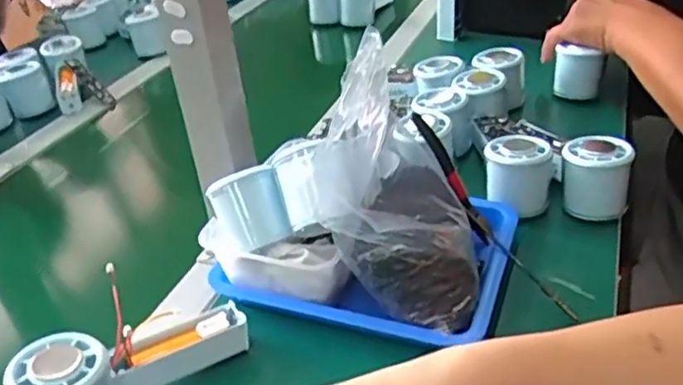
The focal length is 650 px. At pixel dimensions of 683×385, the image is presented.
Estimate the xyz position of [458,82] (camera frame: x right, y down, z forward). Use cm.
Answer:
(12.4, -11.6, 68.4)

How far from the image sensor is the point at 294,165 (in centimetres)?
45.3

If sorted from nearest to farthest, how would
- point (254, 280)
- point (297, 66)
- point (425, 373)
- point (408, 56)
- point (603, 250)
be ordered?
point (425, 373)
point (254, 280)
point (603, 250)
point (408, 56)
point (297, 66)

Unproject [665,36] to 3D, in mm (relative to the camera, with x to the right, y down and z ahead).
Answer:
(313, -150, 626)

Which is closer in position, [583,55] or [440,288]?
[440,288]

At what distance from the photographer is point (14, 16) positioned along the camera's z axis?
1763 millimetres

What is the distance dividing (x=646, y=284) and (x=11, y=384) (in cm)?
65.6

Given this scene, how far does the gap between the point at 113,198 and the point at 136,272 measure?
5.63 inches

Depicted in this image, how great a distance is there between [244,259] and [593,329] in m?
0.24

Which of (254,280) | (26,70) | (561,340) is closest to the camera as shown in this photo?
(561,340)

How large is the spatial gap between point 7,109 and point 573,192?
0.68 metres

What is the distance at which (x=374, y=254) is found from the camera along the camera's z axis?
42.9 cm

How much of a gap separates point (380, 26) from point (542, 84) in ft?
1.28

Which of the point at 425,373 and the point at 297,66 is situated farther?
the point at 297,66

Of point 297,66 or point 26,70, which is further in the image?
point 297,66

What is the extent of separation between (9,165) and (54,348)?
0.40 meters

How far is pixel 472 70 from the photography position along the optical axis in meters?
0.71

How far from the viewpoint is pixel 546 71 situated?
0.75 m

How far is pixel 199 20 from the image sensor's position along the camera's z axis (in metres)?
0.47

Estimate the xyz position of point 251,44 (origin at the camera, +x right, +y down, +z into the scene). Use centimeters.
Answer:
(-18.8, -30.9, 135.2)

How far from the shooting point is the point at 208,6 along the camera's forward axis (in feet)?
1.53

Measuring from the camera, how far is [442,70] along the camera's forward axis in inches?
28.05

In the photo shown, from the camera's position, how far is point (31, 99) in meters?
0.83
